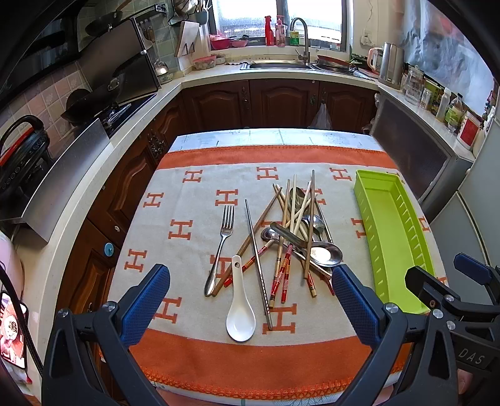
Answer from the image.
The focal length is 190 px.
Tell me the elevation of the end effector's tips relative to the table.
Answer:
0.16 m
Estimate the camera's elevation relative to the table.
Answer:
0.29 m
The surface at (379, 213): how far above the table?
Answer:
0.00 m
